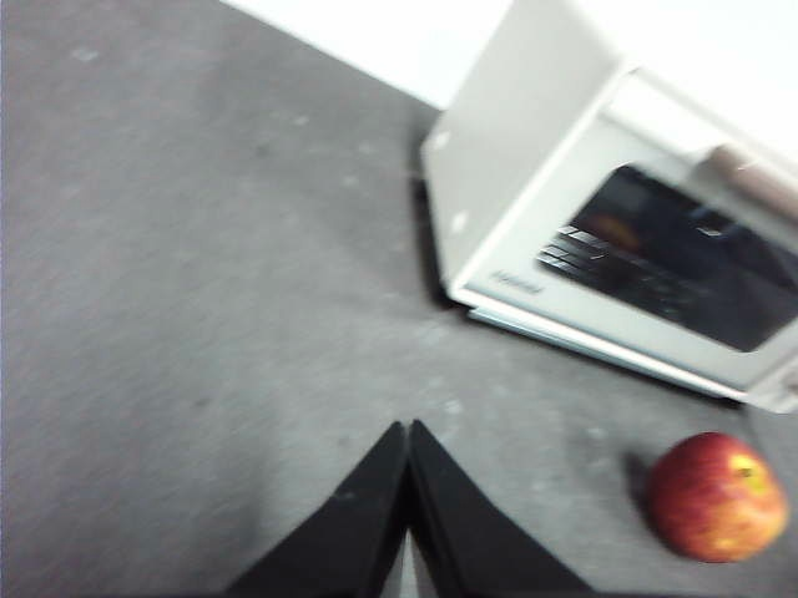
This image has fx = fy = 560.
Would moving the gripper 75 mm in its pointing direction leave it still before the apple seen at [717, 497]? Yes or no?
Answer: yes
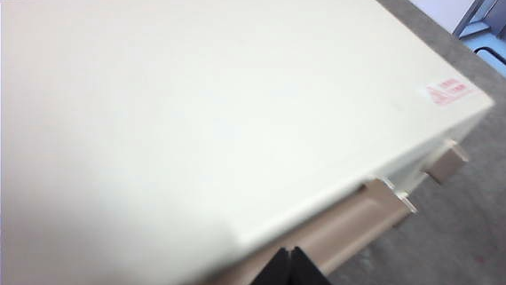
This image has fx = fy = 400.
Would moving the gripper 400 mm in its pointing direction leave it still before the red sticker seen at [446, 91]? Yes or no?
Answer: no
